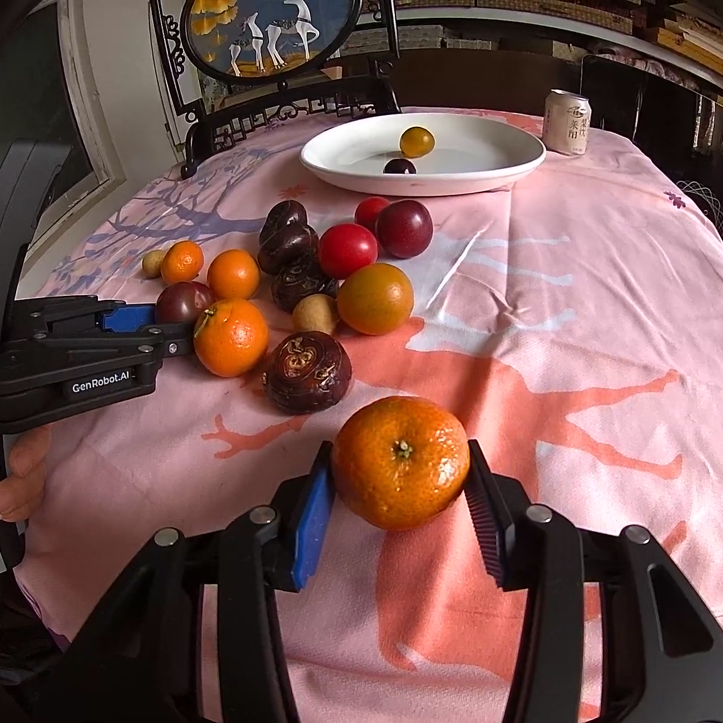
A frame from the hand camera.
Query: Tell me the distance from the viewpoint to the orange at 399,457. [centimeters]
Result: 9.6
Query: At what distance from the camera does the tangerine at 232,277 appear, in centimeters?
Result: 18.6
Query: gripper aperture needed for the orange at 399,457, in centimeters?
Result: 4.1
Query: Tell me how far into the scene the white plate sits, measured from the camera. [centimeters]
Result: 33.5
